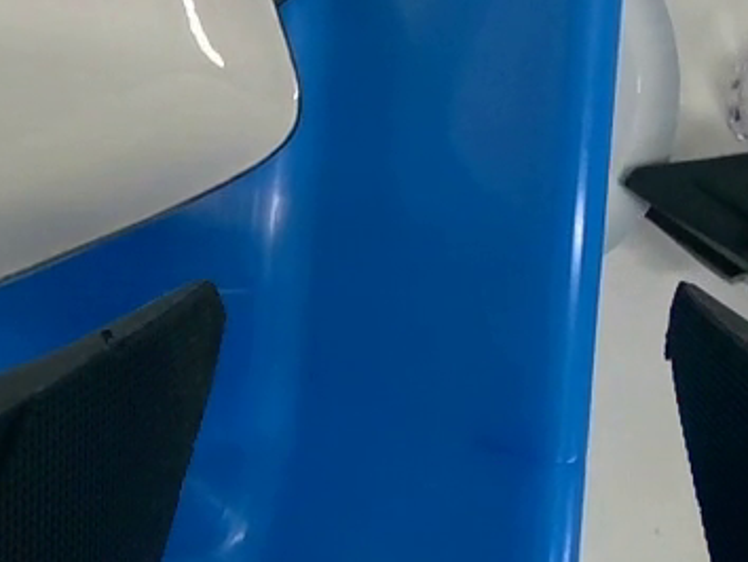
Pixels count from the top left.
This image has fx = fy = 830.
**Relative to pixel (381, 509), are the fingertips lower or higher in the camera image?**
higher

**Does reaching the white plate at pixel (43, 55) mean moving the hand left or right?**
left

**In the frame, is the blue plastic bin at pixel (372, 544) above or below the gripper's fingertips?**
below

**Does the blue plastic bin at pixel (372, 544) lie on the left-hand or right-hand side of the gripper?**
left

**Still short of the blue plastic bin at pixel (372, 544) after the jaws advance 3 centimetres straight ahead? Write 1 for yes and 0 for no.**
0

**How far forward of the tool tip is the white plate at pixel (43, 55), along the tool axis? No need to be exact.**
10 centimetres

